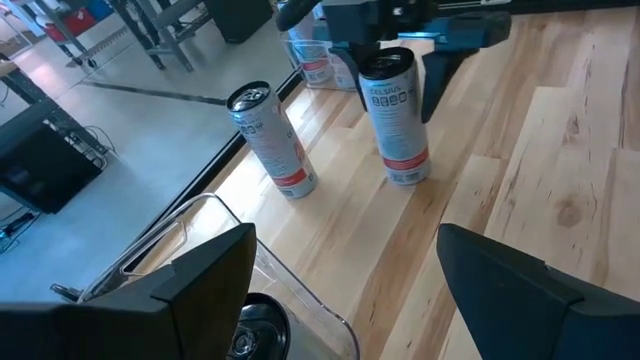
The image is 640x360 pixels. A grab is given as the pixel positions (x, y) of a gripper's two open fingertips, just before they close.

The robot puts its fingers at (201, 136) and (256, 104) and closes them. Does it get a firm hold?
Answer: No

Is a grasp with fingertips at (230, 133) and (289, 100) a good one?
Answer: Yes

